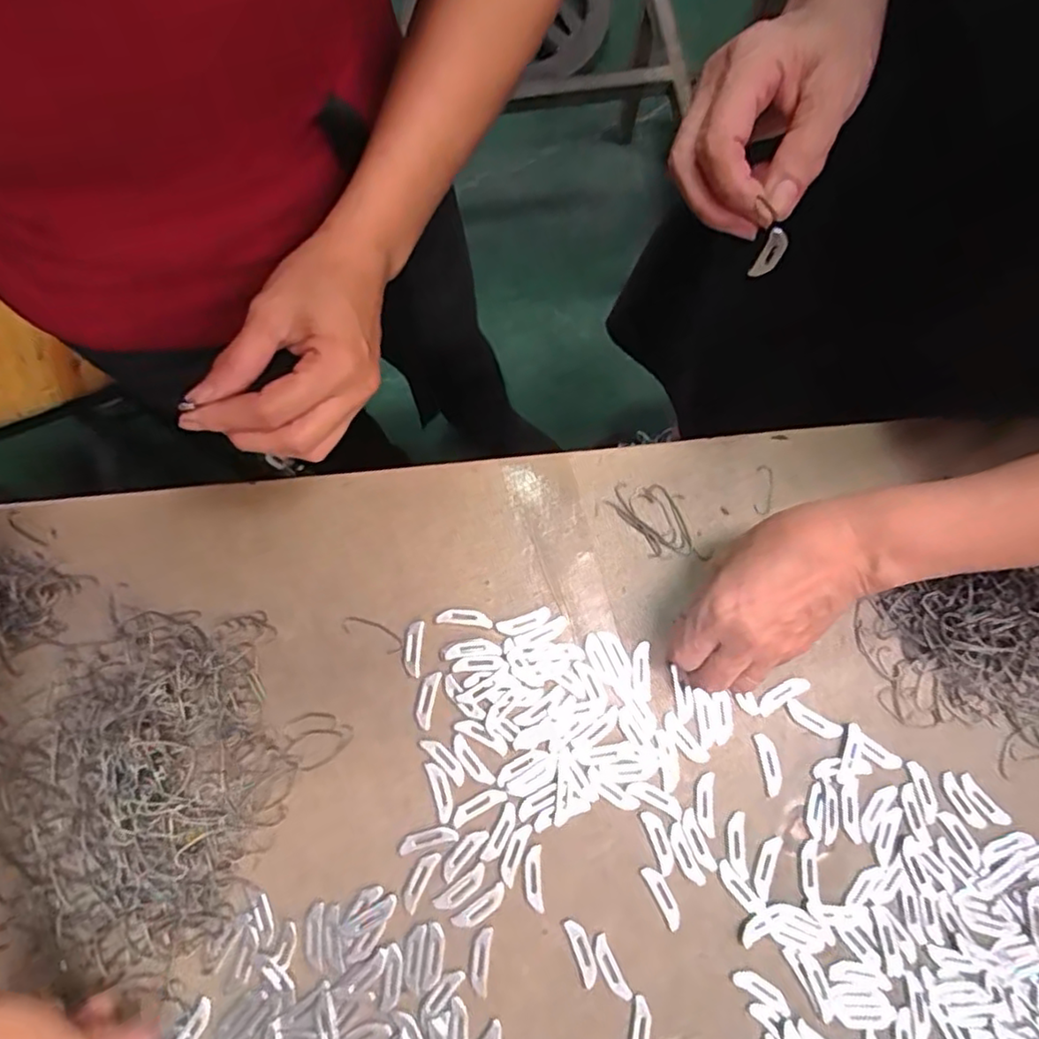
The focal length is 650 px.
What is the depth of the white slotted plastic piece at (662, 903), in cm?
37.7
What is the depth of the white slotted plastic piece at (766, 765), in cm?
39.8
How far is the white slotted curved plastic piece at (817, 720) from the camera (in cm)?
40.5
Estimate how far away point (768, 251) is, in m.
0.312
